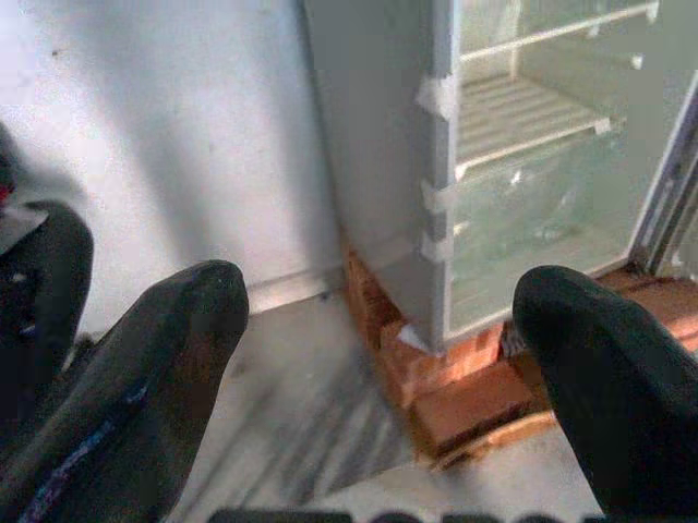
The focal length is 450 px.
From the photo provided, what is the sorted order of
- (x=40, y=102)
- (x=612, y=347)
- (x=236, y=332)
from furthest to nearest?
(x=40, y=102)
(x=236, y=332)
(x=612, y=347)

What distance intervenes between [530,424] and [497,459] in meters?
0.095

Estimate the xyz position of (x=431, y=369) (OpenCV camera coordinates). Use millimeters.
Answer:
(148, 193, 790)

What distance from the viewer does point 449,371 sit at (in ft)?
2.674

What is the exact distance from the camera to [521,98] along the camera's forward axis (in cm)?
77.4

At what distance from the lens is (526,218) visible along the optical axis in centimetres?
78.2

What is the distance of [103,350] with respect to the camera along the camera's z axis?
0.215 ft

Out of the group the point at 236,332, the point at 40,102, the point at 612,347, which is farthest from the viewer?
the point at 40,102

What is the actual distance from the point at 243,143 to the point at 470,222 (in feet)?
1.508

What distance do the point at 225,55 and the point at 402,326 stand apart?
1.876 feet

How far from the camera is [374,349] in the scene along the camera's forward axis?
3.132 feet

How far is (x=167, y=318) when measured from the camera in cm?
6.9

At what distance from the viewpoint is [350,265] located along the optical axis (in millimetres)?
951

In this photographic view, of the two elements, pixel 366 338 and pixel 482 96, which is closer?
pixel 482 96

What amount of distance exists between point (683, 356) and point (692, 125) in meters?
0.760

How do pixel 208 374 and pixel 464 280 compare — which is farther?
pixel 464 280

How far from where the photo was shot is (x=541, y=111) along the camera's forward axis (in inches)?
28.75

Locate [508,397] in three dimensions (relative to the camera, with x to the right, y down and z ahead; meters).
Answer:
(0.306, 0.259, 0.840)

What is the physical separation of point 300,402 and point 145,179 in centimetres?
55.7

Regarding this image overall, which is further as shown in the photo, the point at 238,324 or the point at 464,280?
the point at 464,280

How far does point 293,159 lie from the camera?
3.005 feet

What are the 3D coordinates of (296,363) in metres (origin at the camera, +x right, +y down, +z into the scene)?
(-0.124, 0.238, 1.035)

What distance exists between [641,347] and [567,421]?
0.083ft
